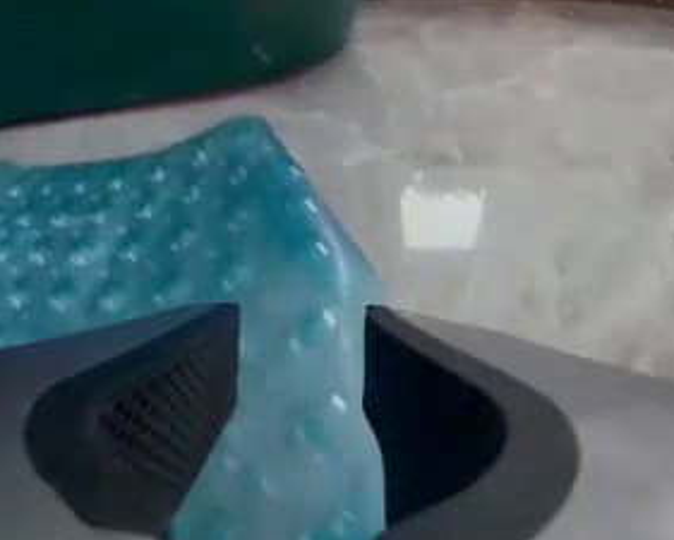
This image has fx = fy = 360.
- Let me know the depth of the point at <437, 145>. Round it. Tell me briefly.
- 31 cm, roughly.
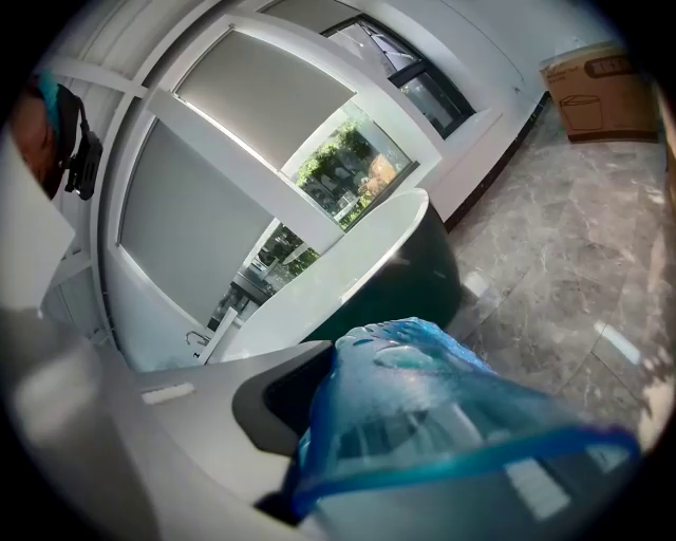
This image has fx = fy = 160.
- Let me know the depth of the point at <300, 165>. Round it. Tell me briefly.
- 112 cm, roughly.
